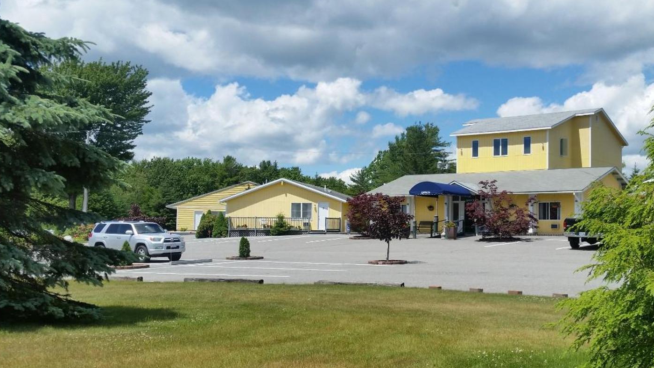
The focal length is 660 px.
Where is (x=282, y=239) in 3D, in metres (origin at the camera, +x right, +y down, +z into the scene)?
(-2.91, 3.68, 43.53)

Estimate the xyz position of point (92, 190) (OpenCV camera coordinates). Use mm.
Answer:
(-3885, 109, 11272)

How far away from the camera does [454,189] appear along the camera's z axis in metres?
42.5

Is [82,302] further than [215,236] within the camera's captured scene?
No

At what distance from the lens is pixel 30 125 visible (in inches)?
371

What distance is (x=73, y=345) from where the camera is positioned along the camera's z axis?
28.9 feet

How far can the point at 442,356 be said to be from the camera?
8.05 metres

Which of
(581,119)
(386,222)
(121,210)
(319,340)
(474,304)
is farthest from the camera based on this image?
(121,210)

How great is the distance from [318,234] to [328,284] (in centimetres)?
3214

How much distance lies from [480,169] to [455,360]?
145 feet

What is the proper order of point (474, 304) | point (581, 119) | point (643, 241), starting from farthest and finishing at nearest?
point (581, 119) > point (474, 304) > point (643, 241)

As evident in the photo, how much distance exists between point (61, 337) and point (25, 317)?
1633mm

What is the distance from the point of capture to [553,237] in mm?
38742

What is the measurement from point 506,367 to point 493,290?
9608 millimetres

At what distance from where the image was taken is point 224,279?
61.2 ft

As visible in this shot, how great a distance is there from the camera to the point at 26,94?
1076cm

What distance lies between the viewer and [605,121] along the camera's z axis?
172ft

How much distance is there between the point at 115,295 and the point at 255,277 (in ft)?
20.1

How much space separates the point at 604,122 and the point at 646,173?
1995 inches

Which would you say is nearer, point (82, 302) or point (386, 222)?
point (82, 302)

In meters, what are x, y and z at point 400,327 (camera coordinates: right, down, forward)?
(1.17, 2.26, 10.26)

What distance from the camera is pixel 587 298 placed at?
6220 mm

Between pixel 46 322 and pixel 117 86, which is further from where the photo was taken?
pixel 117 86
